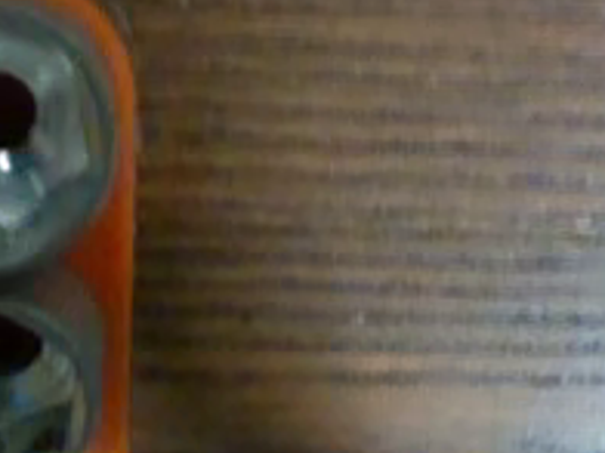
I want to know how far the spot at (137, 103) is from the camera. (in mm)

Around 75 millimeters

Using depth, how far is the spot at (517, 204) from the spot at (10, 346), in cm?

Around 4.2 centimeters

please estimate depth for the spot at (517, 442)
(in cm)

Around 9.1 centimeters

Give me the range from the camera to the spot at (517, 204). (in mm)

Around 84 millimeters

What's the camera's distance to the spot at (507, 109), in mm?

Around 81 millimeters

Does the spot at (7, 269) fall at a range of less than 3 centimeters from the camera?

No

